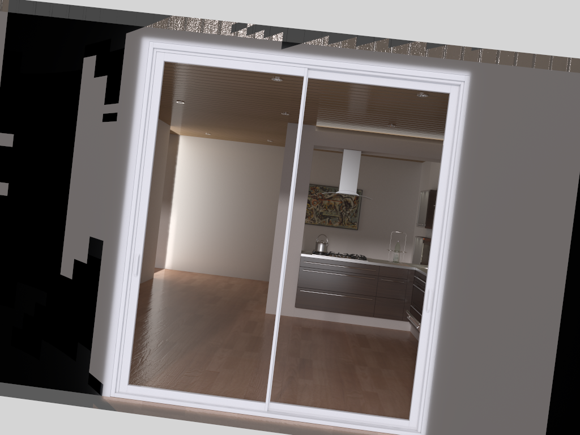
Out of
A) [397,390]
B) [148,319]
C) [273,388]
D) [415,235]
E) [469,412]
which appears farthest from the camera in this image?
[415,235]

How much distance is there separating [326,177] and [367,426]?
22.2 ft

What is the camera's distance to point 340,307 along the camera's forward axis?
22.9 ft

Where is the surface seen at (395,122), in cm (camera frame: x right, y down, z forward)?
(128, -115, 611)

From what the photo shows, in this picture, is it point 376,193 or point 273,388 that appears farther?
point 376,193

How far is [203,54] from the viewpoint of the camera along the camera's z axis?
3625mm

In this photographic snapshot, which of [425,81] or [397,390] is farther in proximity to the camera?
[397,390]

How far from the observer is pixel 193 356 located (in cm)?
482

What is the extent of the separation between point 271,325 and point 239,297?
1767 millimetres

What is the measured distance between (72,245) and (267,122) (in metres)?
4.06

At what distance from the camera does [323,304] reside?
698 cm

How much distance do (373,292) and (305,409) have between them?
136 inches

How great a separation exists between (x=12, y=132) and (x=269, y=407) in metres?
2.75

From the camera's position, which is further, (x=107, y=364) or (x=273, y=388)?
(x=273, y=388)

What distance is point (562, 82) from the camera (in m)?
3.52

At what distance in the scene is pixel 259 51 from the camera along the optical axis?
3.59 m

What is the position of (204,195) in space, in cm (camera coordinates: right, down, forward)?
(-172, -45, 1006)

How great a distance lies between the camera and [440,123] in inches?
230

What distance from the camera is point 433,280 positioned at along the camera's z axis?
143 inches

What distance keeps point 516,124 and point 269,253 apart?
6.93 meters

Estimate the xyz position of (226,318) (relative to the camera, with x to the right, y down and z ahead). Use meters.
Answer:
(-0.83, 1.31, 6.53)

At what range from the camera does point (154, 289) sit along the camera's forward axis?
7.84 m

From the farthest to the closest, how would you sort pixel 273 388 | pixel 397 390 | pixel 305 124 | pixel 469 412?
pixel 305 124
pixel 397 390
pixel 273 388
pixel 469 412
